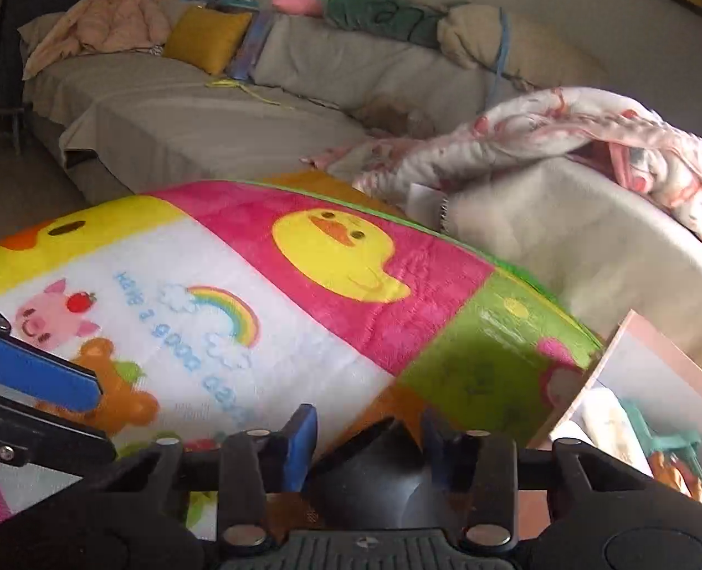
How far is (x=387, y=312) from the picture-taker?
11.19 inches

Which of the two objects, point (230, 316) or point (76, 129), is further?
point (76, 129)

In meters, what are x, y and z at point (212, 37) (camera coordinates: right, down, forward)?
(-0.509, -0.911, 1.254)

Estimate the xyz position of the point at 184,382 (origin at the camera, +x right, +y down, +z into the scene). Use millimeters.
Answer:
(-82, 46, 187)

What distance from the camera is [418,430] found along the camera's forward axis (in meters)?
0.206

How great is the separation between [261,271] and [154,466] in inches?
7.99

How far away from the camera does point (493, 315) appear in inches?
12.70

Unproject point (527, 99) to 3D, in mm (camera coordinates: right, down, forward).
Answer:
(220, -241, 454)

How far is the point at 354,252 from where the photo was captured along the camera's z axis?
0.337m

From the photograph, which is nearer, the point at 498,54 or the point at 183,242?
the point at 183,242

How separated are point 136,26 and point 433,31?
1420 millimetres

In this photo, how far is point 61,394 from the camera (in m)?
0.119

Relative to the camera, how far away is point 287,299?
26.2cm

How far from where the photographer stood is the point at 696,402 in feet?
0.729

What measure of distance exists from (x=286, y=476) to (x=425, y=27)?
3.782 ft

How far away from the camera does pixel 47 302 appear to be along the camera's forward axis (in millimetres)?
192

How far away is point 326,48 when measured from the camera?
114.8cm

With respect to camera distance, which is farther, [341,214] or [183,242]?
[341,214]

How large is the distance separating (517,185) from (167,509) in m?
0.401

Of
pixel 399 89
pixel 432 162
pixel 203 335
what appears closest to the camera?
pixel 203 335

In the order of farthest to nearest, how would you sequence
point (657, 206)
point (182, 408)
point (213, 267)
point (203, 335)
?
point (657, 206) > point (213, 267) > point (203, 335) > point (182, 408)

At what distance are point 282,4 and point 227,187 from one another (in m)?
1.214

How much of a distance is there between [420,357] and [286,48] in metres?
1.319
